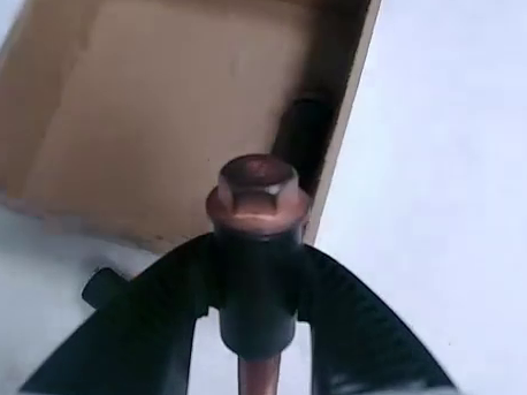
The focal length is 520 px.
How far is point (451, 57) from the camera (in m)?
0.279
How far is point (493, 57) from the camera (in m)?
0.278
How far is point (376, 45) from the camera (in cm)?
28.3
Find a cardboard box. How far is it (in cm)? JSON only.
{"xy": [174, 29], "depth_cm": 28.6}
